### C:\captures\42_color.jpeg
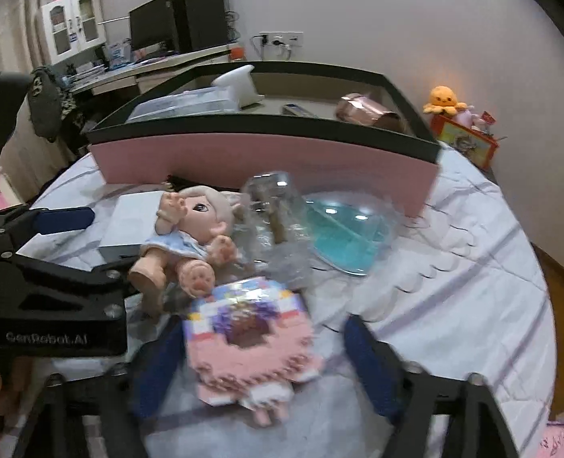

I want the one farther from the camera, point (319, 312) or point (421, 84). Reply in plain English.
Probably point (421, 84).
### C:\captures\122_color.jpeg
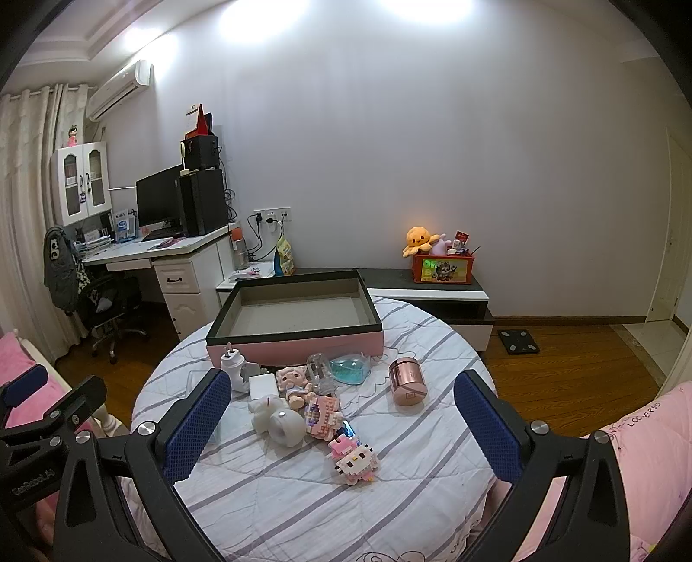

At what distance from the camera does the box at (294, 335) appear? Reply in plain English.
Estimated at 38.9 centimeters.
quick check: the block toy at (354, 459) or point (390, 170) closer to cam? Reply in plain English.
the block toy at (354, 459)
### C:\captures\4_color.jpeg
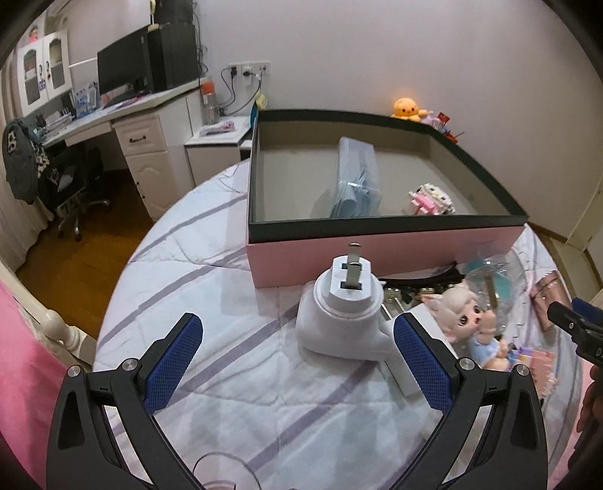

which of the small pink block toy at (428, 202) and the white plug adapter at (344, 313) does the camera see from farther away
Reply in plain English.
That would be the small pink block toy.
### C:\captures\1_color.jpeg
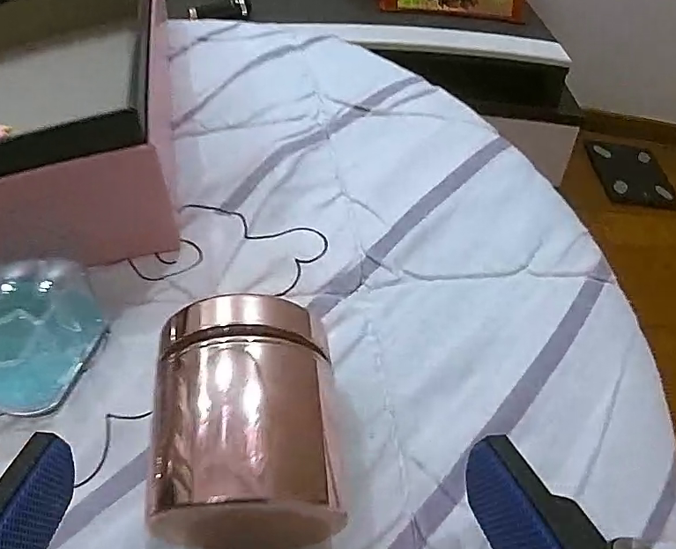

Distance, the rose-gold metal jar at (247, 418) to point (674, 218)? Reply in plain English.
Roughly 153.3 centimeters in a straight line.
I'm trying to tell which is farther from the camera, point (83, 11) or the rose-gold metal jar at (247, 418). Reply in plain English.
My answer is point (83, 11).
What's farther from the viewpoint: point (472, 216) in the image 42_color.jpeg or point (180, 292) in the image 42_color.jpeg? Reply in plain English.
Point (472, 216) in the image 42_color.jpeg is farther.
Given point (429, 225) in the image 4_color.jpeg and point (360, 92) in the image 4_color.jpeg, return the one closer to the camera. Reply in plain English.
Point (429, 225) in the image 4_color.jpeg is closest.
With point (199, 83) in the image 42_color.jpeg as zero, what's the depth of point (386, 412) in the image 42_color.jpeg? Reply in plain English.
Depth difference is -26.7 centimeters.
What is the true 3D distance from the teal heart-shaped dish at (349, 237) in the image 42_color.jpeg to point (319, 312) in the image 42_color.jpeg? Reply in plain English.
Close to 4.7 centimeters.
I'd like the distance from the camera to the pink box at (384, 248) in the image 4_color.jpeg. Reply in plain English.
Close to 14.7 centimeters.
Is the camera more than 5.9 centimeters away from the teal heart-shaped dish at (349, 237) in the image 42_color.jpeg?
yep
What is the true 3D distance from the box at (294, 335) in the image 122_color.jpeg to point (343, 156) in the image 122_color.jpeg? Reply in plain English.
Estimated: 128.9 centimeters.
